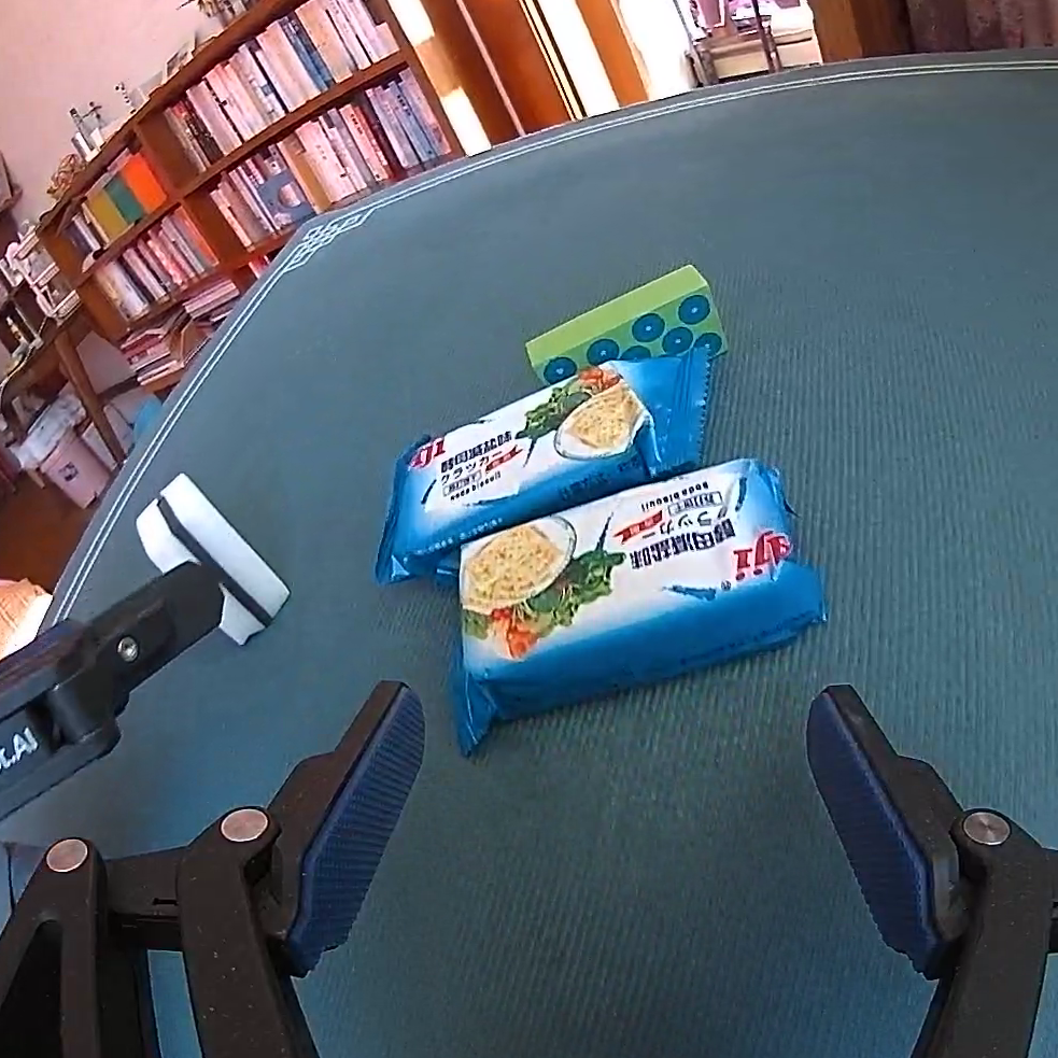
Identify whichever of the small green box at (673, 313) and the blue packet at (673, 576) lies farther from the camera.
small green box
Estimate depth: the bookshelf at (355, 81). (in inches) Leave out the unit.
40.9
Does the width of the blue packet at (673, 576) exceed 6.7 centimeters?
Nope.
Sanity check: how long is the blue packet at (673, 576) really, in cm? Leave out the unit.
7.9
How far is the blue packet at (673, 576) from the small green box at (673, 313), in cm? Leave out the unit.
9.4
